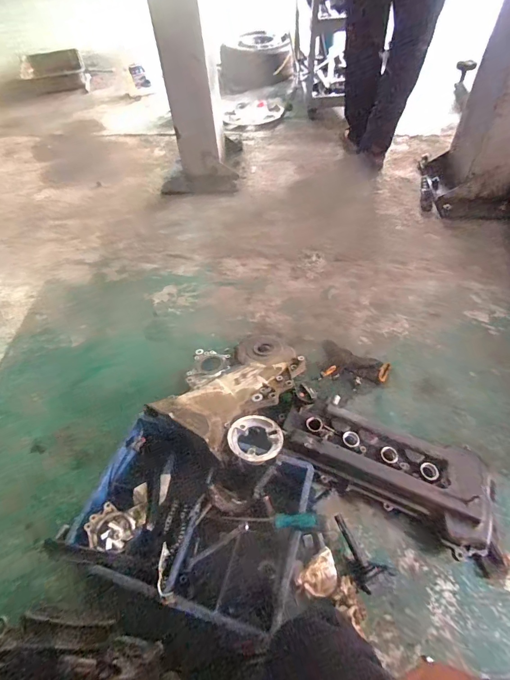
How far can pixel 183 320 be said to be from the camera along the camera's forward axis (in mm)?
1152

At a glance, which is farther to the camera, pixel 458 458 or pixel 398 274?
pixel 398 274

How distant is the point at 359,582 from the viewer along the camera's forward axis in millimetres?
731

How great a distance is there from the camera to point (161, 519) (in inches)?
29.69

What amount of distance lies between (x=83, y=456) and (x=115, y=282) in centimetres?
61.6

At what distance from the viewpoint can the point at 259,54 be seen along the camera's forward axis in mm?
2193

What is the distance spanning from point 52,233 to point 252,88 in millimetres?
1652

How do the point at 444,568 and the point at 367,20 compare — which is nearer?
the point at 444,568

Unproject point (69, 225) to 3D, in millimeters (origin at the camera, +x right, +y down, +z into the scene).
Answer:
(-822, -507, 1600)

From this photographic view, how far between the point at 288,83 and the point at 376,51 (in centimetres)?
77.1

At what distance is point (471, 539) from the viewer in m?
0.706

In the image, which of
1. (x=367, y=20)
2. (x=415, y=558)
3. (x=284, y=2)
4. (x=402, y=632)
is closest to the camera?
(x=402, y=632)

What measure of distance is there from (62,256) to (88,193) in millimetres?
472

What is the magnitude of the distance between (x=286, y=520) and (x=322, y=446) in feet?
0.577

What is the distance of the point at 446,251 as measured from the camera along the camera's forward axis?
4.581 ft

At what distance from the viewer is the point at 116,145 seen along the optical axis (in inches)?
81.90

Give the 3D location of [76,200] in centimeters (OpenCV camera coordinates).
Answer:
(-82.5, -64.6, 167.1)

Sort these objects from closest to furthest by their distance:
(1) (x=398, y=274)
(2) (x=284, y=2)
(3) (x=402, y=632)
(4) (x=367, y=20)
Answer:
(3) (x=402, y=632) < (1) (x=398, y=274) < (4) (x=367, y=20) < (2) (x=284, y=2)

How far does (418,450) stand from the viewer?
0.823m

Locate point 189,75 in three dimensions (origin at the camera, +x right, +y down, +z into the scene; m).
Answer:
(-0.251, -1.018, 1.389)

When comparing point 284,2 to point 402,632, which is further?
point 284,2

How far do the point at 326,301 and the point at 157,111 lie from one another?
5.912 ft

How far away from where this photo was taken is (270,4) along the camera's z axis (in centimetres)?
216.1
